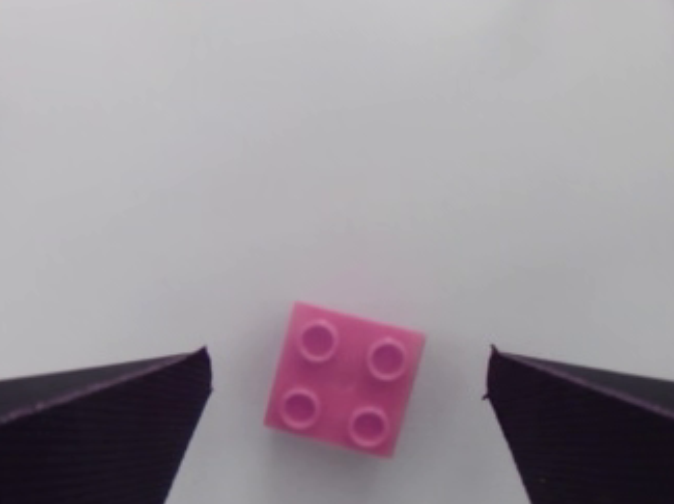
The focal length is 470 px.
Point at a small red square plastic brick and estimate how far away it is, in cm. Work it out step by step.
Pixel: (347, 372)
Edges: (278, 364), (407, 396)
Span in pixels = sqrt((407 - 278)^2 + (396 - 364)^2) = 133 px
Actual span: about 3.1 cm
Depth = focal length * actual span / span in pixels = 470 * 3.1 / 133 = 11.0 cm
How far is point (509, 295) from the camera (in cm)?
12.6
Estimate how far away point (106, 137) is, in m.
0.136
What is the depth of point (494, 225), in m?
0.129
